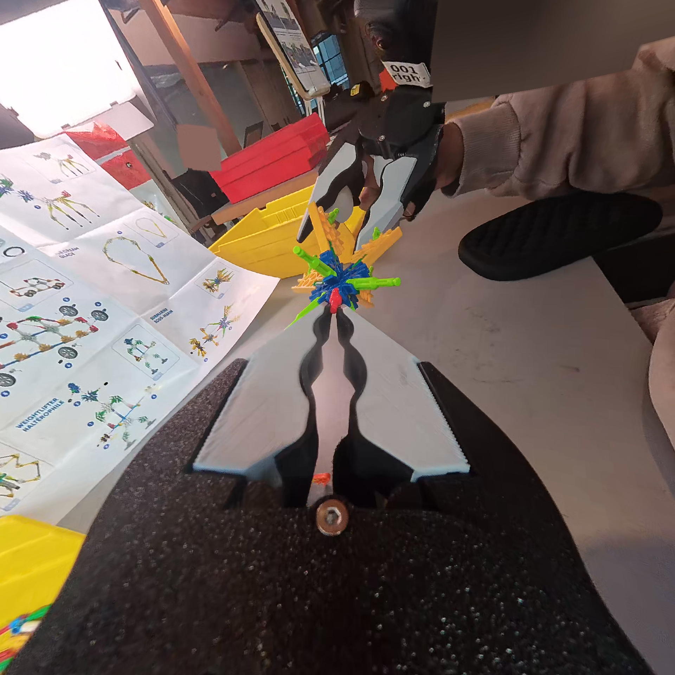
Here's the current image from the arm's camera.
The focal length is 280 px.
Pixel [58, 421] sits 34.3 cm from the camera.
Pixel [9, 390] has a depth from the camera of 31.0 cm.
In the real scene, pixel [9, 390] and pixel [616, 360] are separated by 57.3 cm, point to point.
The depth of pixel [547, 443] is 18.5 cm.
From the camera's viewpoint, the closer of pixel [24, 507] and pixel [616, 360] is pixel [616, 360].
The distance from the camera to pixel [663, 412] is 16.9 cm.
The distance between the lens and pixel [367, 624] is 4.0 cm.
